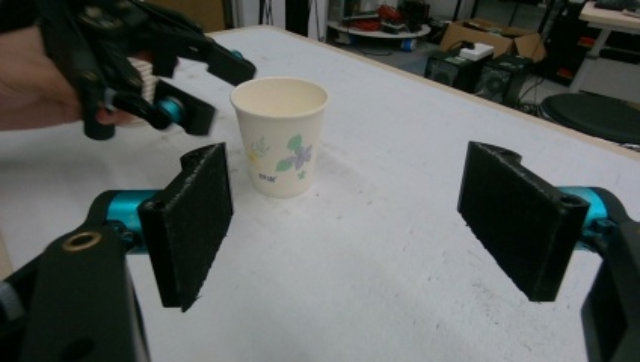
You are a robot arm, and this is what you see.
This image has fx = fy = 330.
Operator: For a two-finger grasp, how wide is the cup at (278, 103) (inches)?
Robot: It's about 2.3 in across.
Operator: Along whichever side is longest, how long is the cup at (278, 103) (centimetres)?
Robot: Best guess, 10.0 cm.
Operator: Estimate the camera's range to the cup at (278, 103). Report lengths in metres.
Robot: Approximately 0.281 m.
